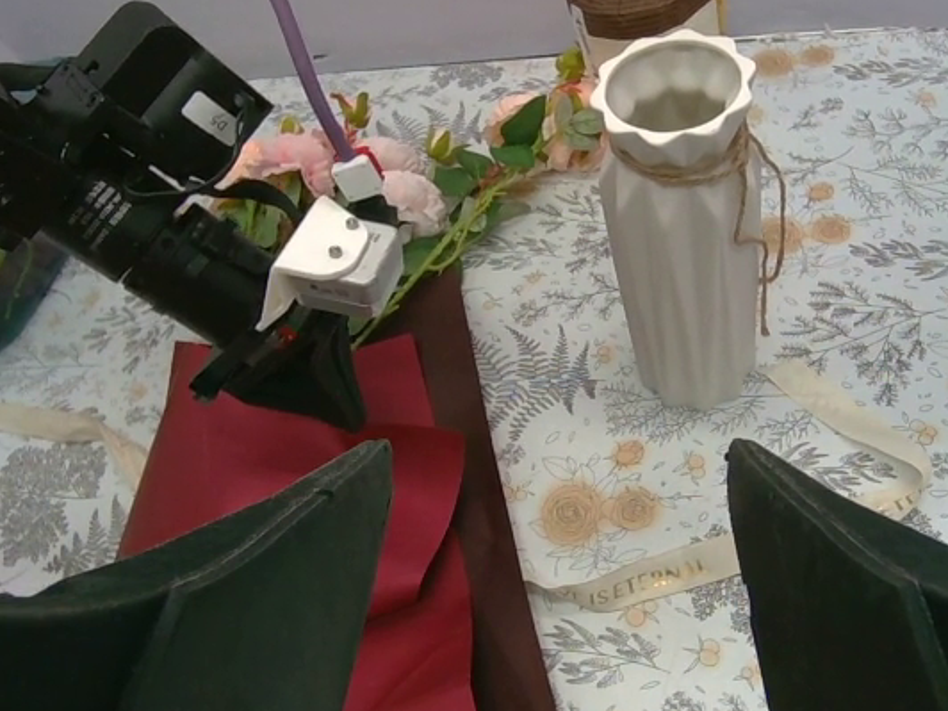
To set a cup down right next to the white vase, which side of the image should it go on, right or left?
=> right
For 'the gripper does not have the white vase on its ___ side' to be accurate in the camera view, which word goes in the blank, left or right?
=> left
